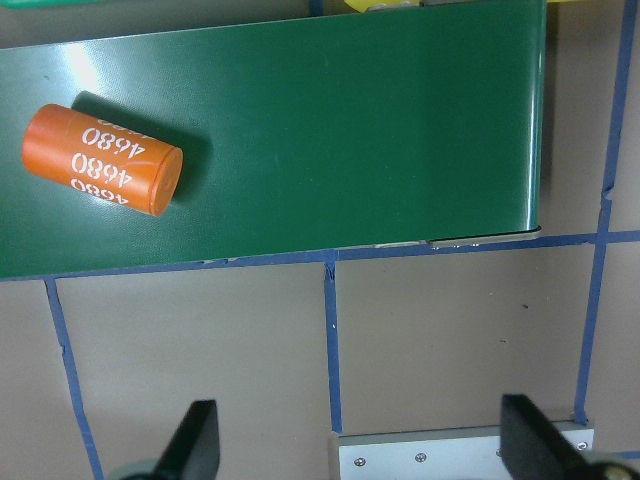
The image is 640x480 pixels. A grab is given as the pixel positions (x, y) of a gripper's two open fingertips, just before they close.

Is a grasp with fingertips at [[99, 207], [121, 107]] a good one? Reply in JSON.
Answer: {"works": true}

